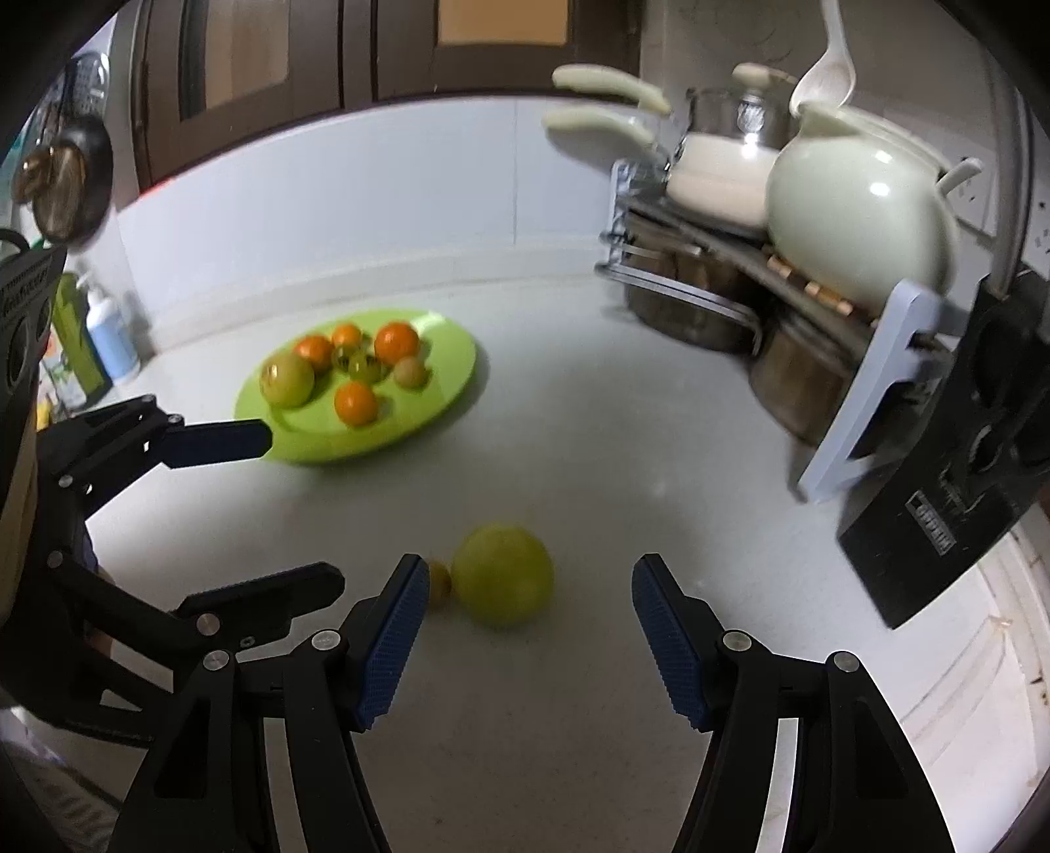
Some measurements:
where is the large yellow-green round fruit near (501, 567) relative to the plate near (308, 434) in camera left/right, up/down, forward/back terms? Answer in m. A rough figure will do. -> right by 0.16 meters; down by 0.06 meters; back by 0.11 meters
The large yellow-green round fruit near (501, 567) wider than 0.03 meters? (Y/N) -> Y
